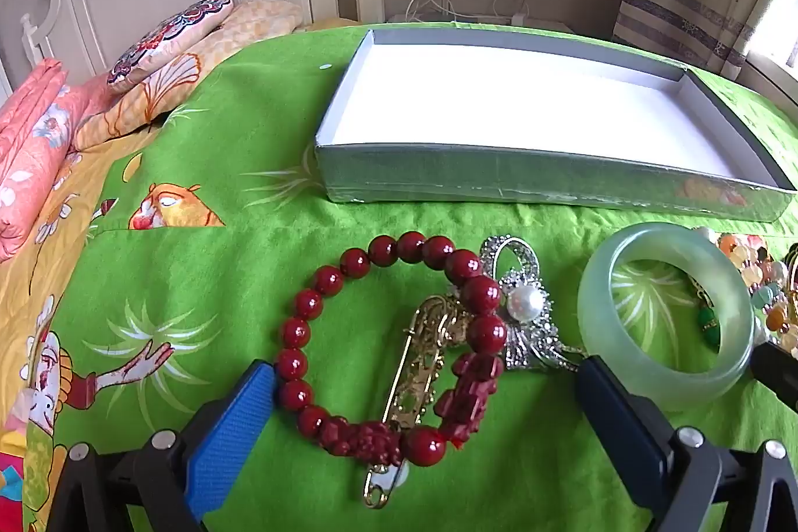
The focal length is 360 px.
Q: Does the white pearl measure narrower than 0.025 metres? Format: JSON
A: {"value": true}
Q: Would the white pearl have to shift to the right or to the left to be centred horizontally in the shot? Format: JSON
A: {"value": "left"}
